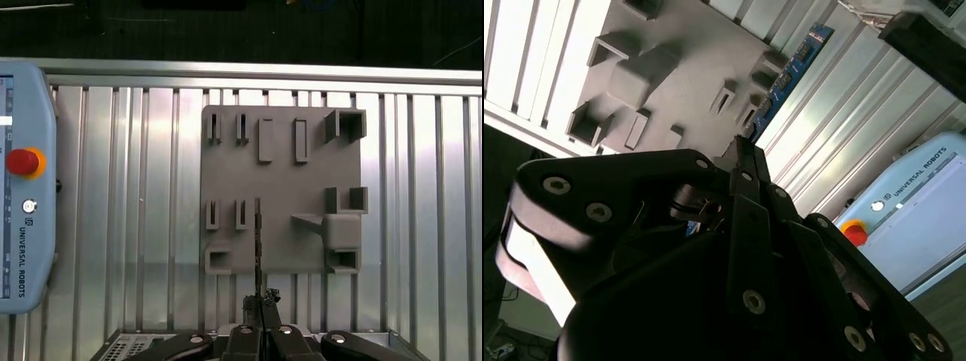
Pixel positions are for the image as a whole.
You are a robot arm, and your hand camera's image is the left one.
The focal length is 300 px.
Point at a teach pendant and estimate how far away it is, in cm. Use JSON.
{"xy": [26, 249], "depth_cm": 33.7}
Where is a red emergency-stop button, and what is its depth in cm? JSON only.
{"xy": [23, 161], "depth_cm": 32.2}
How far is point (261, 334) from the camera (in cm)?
11.5
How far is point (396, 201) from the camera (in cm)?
39.7
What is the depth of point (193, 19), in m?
1.222
